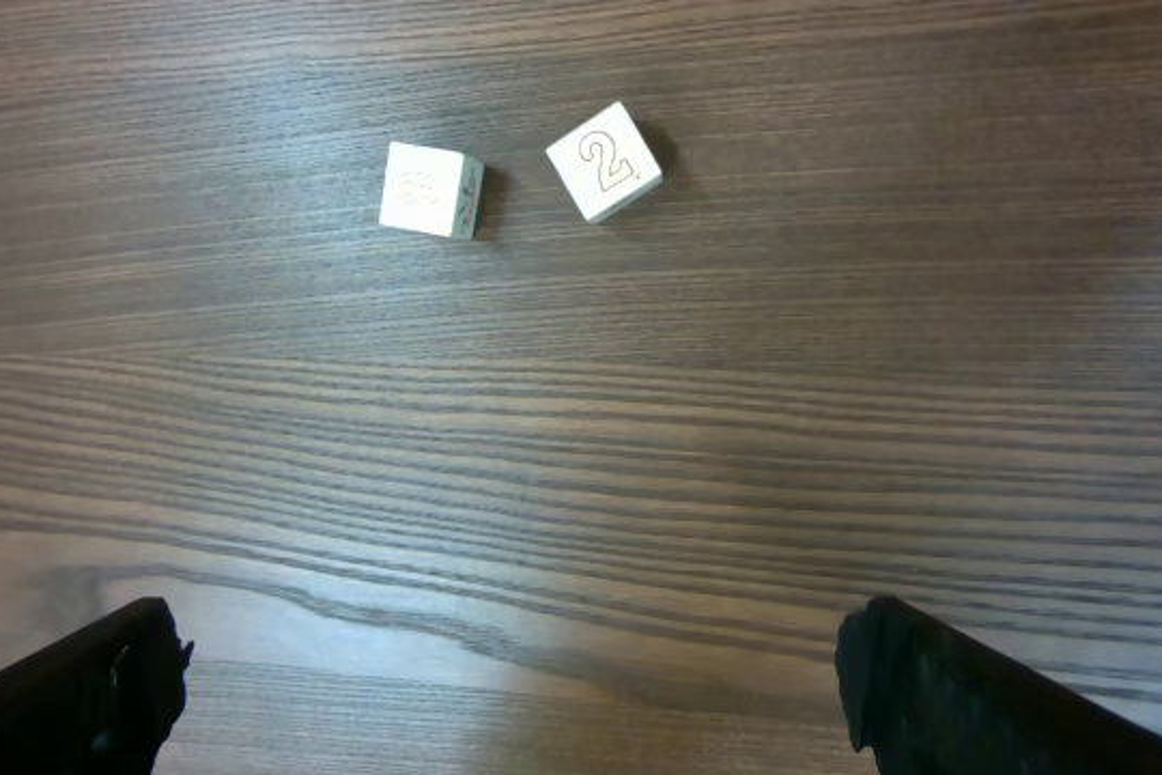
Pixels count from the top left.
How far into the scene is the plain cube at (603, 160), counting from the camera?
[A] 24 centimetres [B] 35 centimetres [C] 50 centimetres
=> [A] 24 centimetres
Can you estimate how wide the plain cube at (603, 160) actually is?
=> 3 centimetres.
